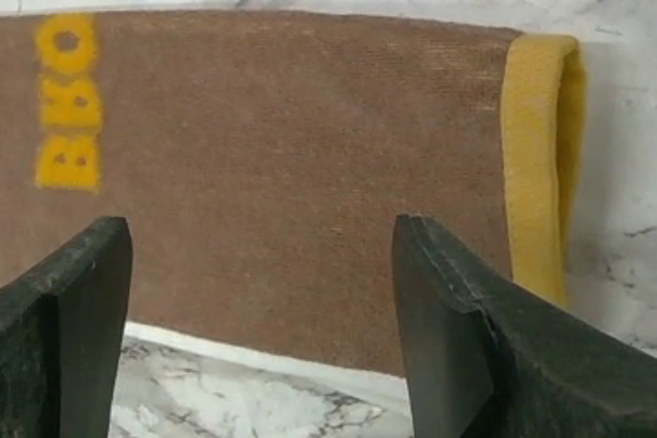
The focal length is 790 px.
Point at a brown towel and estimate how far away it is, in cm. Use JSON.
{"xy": [252, 128], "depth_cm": 28.4}
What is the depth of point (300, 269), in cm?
27.3
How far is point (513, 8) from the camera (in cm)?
24.1
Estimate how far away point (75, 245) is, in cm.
12.8
